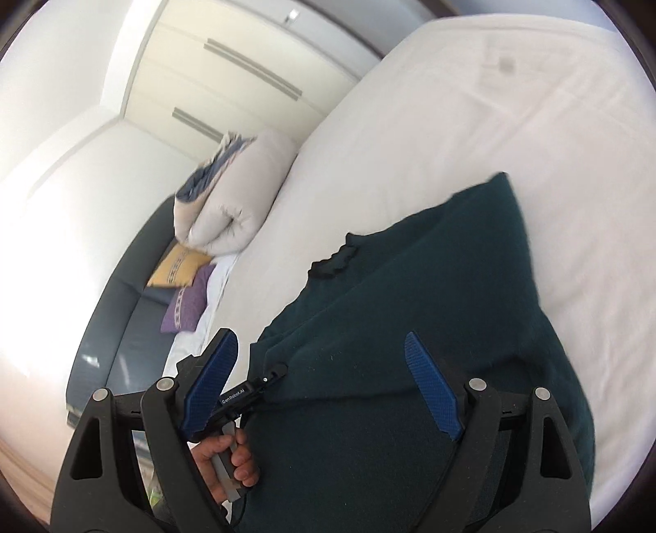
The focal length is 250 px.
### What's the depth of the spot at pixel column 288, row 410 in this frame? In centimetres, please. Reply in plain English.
The camera sees the spot at pixel column 288, row 410 at a depth of 29.4 centimeters.

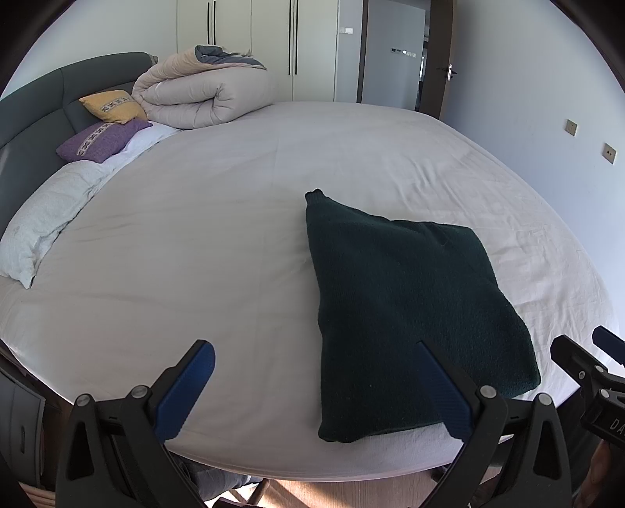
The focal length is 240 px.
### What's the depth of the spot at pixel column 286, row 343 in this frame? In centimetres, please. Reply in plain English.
The camera sees the spot at pixel column 286, row 343 at a depth of 23.0 centimeters.

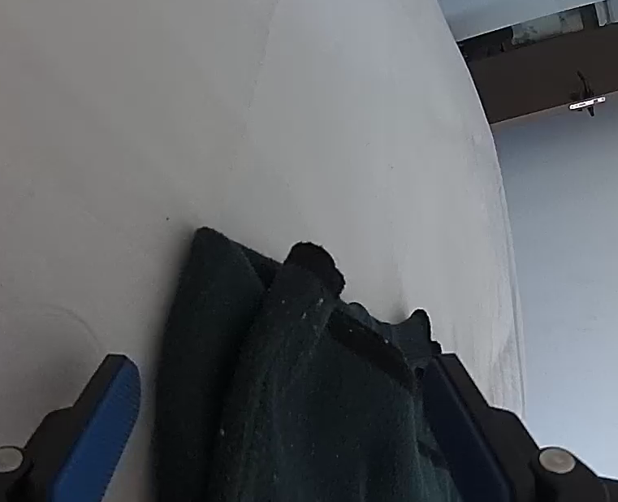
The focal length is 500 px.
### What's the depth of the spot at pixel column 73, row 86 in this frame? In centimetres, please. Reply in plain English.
The camera sees the spot at pixel column 73, row 86 at a depth of 14.1 centimeters.

